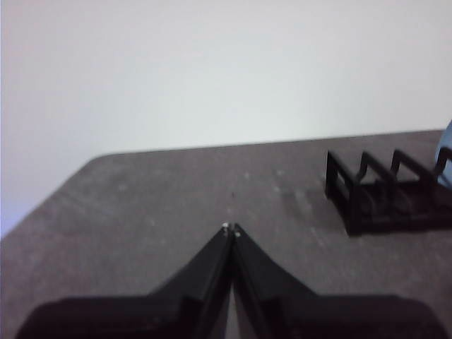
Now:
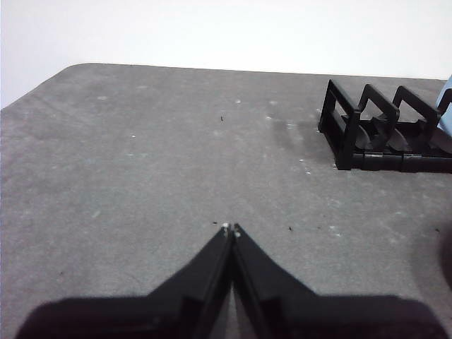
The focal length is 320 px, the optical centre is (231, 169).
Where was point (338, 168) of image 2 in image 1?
[349, 235]
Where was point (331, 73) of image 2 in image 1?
[331, 137]
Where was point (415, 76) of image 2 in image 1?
[413, 130]
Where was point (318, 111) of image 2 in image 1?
[324, 177]
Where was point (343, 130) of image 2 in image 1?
[347, 198]
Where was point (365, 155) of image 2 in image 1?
[372, 220]
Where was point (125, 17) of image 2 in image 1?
[139, 112]
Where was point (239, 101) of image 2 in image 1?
[247, 175]
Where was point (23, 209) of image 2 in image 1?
hidden
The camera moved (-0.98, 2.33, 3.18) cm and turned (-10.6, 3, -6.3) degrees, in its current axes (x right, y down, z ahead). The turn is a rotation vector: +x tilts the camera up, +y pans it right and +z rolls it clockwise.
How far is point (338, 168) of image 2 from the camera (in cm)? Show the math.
Match in image 1: (349, 235)
Lens distortion: small
Without the rotation = (349, 235) rotated by (10.6, -3, 6.3) degrees = (323, 185)
Parallax in y = 185 - 168 = 17 px
Pixels from centre = 185 - 169 = 16 px
Depth = (focal length * move down - pixels from centre * move ahead) / parallax = (320 * 2.33 - 16 * 3.18) / 17 = (745.6 - 50.88) / 17 = 694.72 / 17 = 40.9 cm
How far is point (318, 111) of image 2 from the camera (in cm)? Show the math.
Match in image 1: (324, 177)
Lens distortion: small
Without the rotation = (324, 177) rotated by (10.6, -3, 6.3) degrees = (309, 127)
Parallax in y = 127 - 111 = 16 px
Pixels from centre = 127 - 169 = -42 px
Depth = (focal length * move down - pixels from centre * move ahead) / parallax = (320 * 2.33 - (-42) * 3.18) / 16 = (745.6 - (-133.56)) / 16 = 879.16 / 16 = 54.9 cm
